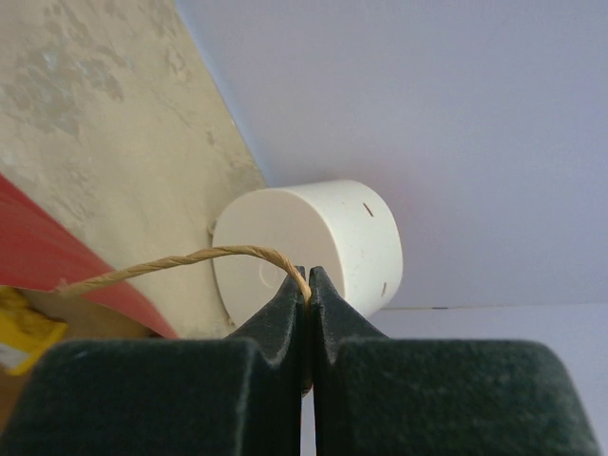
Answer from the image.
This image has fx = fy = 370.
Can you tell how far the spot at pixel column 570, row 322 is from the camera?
59 centimeters.
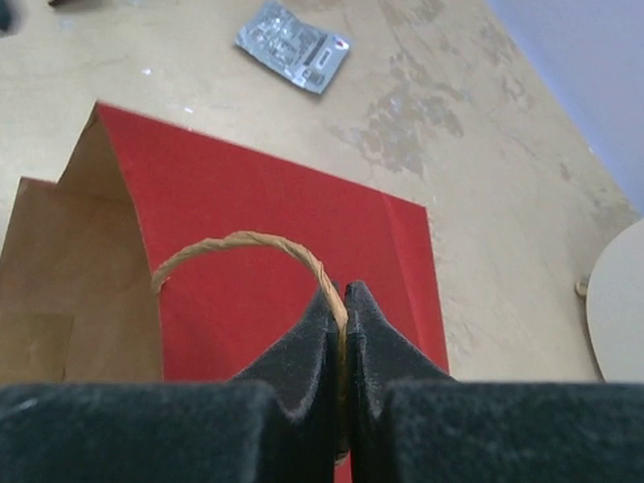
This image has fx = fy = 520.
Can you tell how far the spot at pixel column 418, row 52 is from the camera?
62 centimeters.
